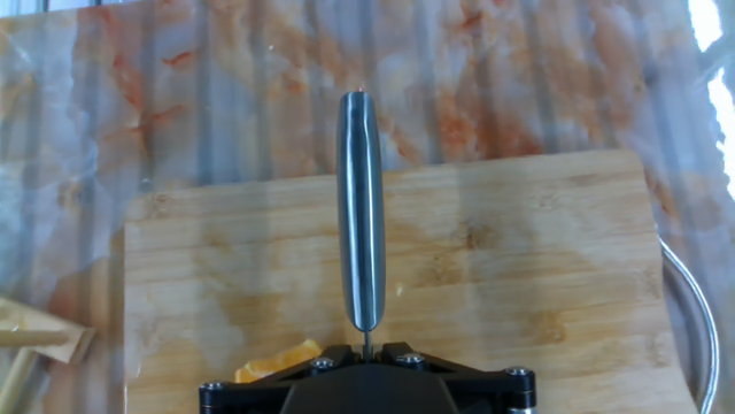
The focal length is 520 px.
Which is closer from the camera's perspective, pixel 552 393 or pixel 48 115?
pixel 552 393

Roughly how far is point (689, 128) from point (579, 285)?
145 mm

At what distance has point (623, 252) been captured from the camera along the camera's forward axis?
0.324m

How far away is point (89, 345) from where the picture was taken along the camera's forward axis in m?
0.327

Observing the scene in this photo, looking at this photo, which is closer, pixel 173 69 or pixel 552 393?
pixel 552 393

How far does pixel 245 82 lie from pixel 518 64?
0.195 metres

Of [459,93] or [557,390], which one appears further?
[459,93]

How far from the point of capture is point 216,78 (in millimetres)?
369

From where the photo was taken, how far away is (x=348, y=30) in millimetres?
378

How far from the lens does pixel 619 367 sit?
30.8 centimetres

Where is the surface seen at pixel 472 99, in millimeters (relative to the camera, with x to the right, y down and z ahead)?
(71, -81, 366)

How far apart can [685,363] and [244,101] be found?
0.335 meters

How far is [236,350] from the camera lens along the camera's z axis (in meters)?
0.310

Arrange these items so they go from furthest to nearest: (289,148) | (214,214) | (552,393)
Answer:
(289,148), (214,214), (552,393)

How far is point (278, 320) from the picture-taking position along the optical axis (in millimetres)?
314

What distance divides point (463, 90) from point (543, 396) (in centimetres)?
20.7

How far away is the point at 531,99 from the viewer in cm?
36.6

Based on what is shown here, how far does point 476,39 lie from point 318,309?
0.728 feet

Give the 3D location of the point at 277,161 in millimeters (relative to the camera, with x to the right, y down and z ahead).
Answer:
(-65, -36, 355)

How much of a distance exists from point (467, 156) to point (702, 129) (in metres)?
0.164

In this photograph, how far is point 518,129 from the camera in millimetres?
361

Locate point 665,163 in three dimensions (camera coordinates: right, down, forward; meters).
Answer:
(0.200, -0.035, 0.355)

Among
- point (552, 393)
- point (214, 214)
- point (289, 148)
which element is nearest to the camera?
point (552, 393)
